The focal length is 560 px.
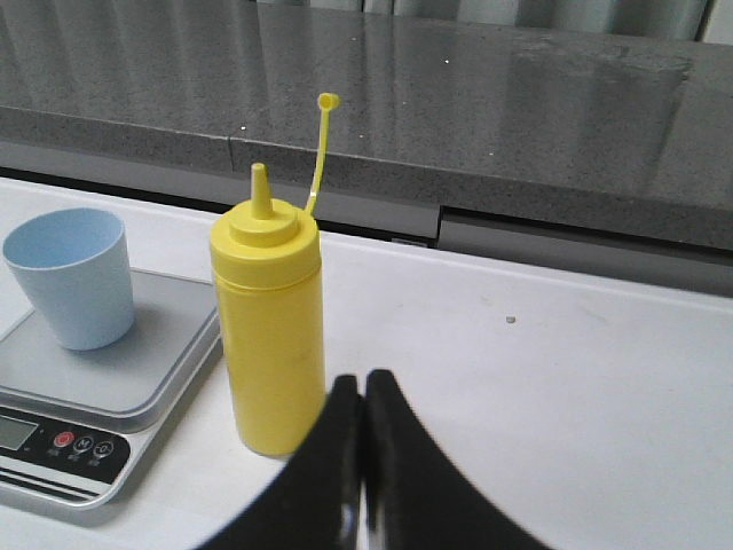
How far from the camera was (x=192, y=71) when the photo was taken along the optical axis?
0.751m

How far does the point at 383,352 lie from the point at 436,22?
751mm

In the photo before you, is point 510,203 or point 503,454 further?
point 510,203

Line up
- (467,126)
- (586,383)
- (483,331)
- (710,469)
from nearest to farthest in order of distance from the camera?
(710,469)
(586,383)
(483,331)
(467,126)

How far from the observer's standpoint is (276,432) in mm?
370

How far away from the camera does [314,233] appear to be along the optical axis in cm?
31.4

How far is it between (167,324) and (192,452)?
100 mm

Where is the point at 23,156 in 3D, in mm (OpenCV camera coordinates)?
(-406, -125, 680)

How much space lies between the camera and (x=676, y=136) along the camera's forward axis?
2.020 ft

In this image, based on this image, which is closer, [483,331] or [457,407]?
[457,407]

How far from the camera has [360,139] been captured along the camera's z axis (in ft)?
1.930

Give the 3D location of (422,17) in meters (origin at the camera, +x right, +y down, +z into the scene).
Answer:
(0.108, -0.449, 1.046)

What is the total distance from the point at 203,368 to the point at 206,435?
6.4 centimetres

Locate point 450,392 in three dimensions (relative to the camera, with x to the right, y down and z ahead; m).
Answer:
(0.067, 0.101, 0.436)

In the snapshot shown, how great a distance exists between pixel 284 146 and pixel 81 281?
26.4cm

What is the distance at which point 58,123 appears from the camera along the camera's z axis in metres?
0.624

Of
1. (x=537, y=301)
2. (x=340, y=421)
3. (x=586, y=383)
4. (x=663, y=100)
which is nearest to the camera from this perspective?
(x=340, y=421)

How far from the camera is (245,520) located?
6.8 centimetres

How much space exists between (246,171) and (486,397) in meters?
0.337

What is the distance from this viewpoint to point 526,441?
1.314 ft

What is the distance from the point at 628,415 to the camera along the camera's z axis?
42.1 centimetres

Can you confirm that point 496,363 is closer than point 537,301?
Yes

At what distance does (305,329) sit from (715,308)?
1.336ft
